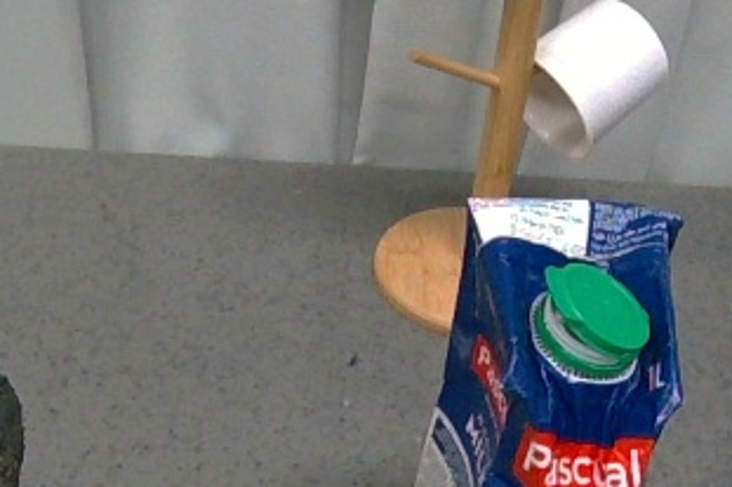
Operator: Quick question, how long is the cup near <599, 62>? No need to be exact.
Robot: 9 cm
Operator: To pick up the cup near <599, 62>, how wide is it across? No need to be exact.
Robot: 6 cm
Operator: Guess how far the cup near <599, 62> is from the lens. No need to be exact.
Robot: 51 cm
